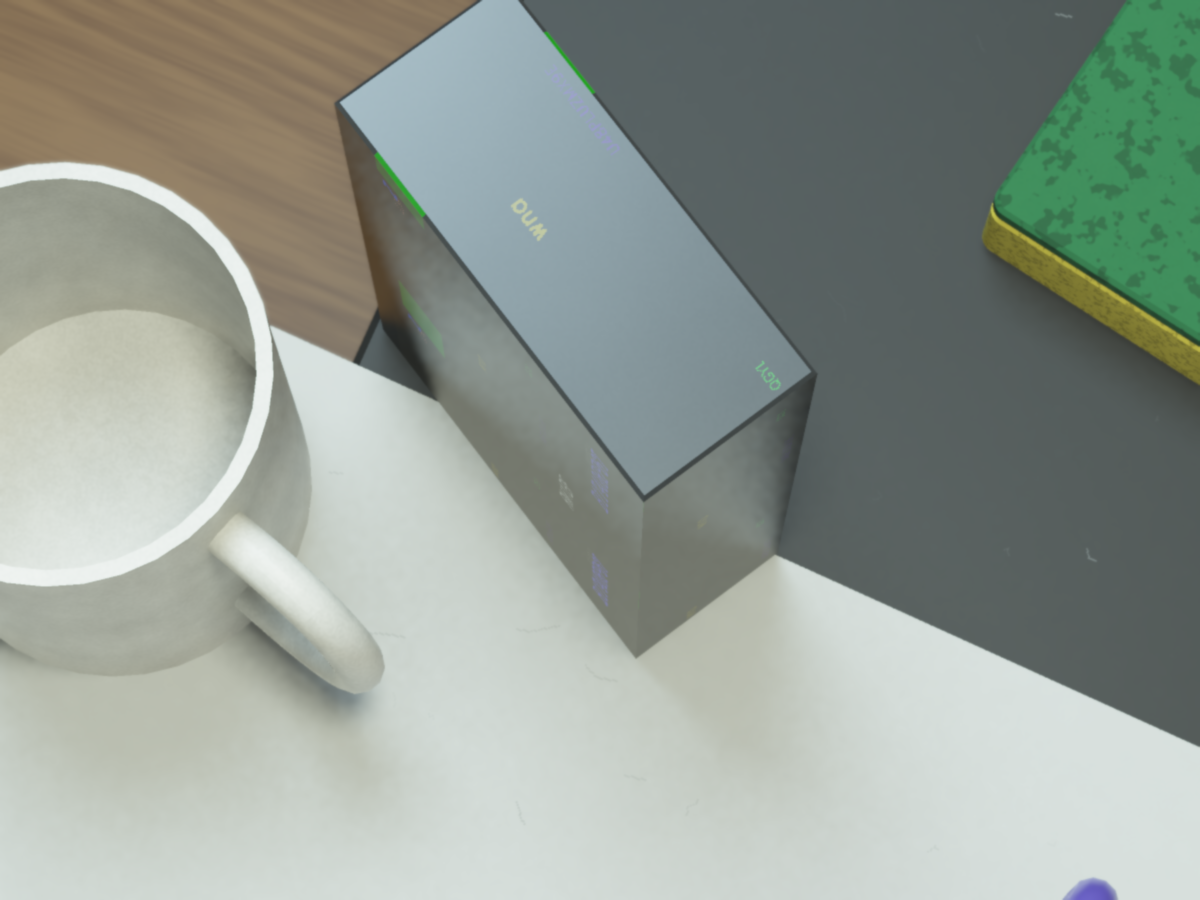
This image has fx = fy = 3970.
3D dist the box @ <575, 319> to the mug @ <148, 441> (cm)	18.2
range the spot at pixel <616, 310> to the spot at pixel <1199, 276> (cm)	18.3
depth reading for the spot at pixel <1199, 276> (cm)	82.2
the mug @ <148, 441> depth value (cm)	84.1
closer to camera (the spot at pixel <1190, 148> vs the spot at pixel <616, 310>)	spot at pixel <616, 310>
